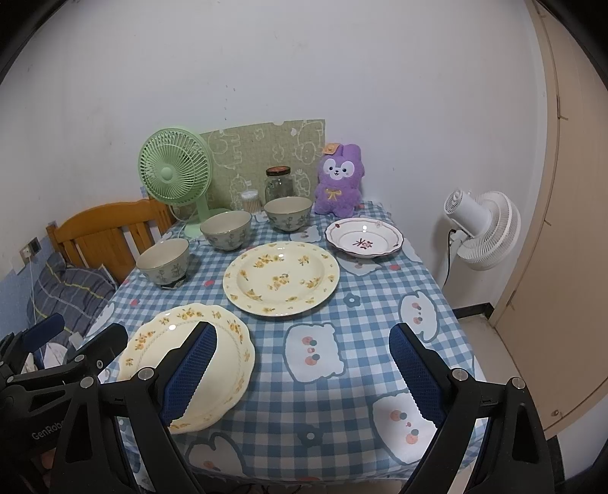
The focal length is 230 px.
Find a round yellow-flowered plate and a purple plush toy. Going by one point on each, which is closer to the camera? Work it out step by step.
Round yellow-flowered plate: at (279, 278), depth ≈ 44.0 cm
Purple plush toy: at (341, 170), depth ≈ 61.6 cm
Compare the depths: 44.0 < 61.6
Closer: round yellow-flowered plate
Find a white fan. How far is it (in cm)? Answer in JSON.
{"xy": [488, 220], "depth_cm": 56.7}
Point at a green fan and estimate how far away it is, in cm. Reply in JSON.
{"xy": [174, 160], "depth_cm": 45.6}
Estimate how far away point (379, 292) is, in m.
0.395
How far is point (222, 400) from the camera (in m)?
0.232
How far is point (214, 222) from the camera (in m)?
0.557
